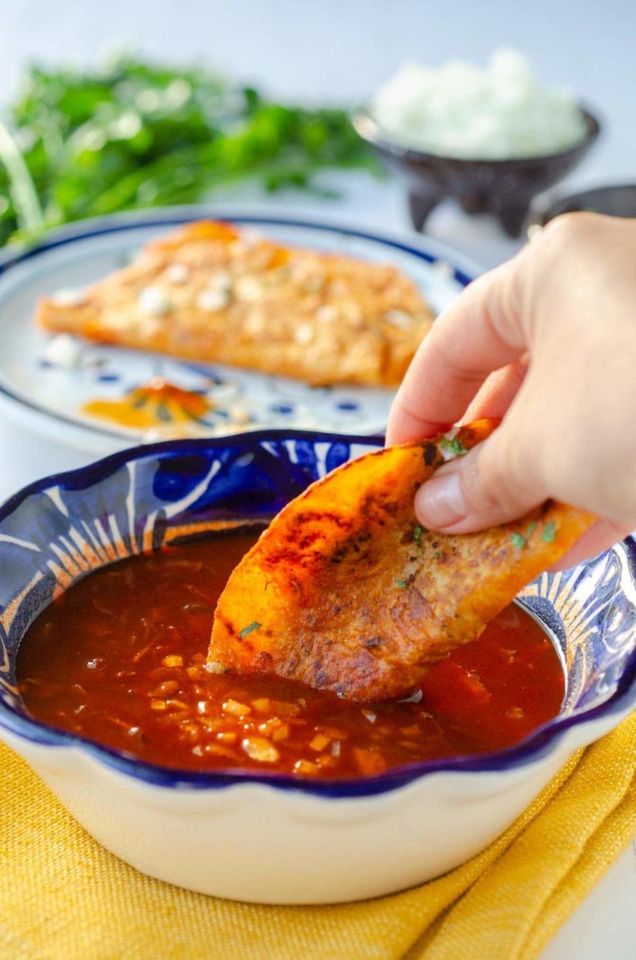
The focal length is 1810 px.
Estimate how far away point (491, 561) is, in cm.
46.4
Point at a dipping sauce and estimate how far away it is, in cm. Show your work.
Location: (260, 719)
Edge pixels: (21, 650), (552, 715)
Apparent size = sqrt((552 - 21)**2 + (715 - 650)**2) = 535 px
True size ~ 14.4 cm
Distance = focal length * true size / apparent size = 1810 * 14.4 / 535 = 48.7 cm
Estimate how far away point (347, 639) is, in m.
0.492
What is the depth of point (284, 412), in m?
0.673
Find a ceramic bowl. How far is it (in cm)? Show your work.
Location: (475, 175)
Edge pixels: (384, 163), (571, 171)
Apparent size = sqrt((571 - 384)**2 + (171 - 163)**2) = 187 px
True size ~ 8.0 cm
Distance = focal length * true size / apparent size = 1810 * 8.0 / 187 = 77.4 cm
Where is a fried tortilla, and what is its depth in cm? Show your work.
Location: (253, 307)
Edge pixels: (40, 302), (428, 324)
Apparent size = sqrt((428 - 40)**2 + (324 - 302)**2) = 389 px
True size ~ 15.5 cm
Distance = focal length * true size / apparent size = 1810 * 15.5 / 389 = 72.1 cm
